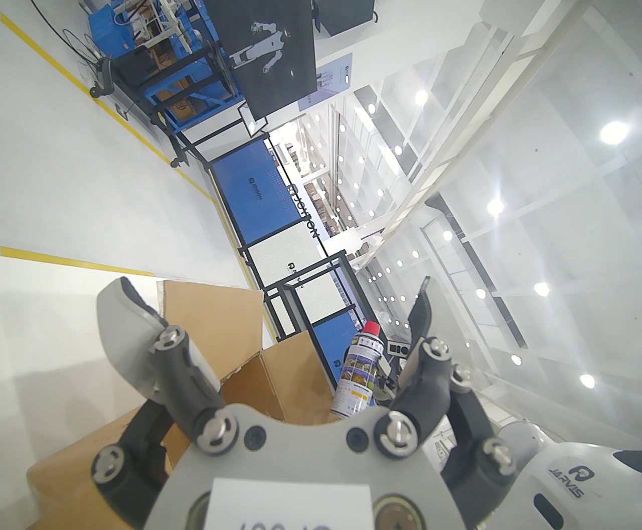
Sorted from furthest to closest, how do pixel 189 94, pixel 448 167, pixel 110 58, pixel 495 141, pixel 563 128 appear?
pixel 448 167 → pixel 495 141 → pixel 563 128 → pixel 189 94 → pixel 110 58

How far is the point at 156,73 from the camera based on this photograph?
83.80 inches

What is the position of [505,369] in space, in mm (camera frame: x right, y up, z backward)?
(5027, -2524, -5785)

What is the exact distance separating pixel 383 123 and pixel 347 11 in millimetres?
3222

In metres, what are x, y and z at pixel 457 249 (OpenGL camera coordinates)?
(3.809, 0.499, -5.983)

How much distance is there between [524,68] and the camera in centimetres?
350.4

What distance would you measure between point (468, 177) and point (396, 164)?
169.7 centimetres

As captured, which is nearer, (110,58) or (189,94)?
(110,58)

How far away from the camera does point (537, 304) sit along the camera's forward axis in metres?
4.764

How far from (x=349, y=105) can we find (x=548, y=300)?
6081 mm

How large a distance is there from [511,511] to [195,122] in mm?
3862

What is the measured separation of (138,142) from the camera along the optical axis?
206.6 centimetres

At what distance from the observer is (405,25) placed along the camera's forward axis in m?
3.020

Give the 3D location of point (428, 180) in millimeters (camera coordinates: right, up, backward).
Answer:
(2863, 2088, -5552)

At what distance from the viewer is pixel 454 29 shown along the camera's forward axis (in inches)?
127.89

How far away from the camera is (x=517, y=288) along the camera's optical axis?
501.9cm

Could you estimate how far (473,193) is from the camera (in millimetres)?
5160

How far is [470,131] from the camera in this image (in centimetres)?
453.0

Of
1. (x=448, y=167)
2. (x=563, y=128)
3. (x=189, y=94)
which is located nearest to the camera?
(x=189, y=94)

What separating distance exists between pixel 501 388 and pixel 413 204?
17.062ft

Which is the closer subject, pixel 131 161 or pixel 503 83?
pixel 131 161

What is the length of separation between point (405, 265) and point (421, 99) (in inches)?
167.26

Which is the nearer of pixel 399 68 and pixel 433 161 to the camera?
pixel 399 68
